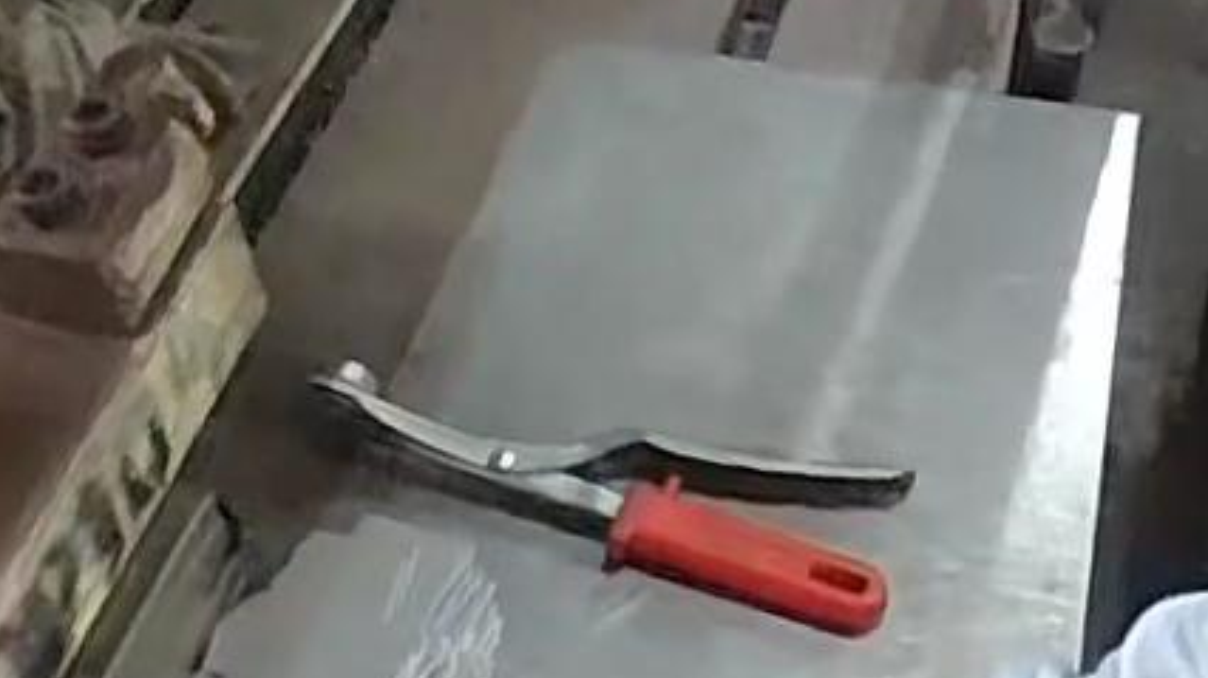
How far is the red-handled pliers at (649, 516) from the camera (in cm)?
54.9
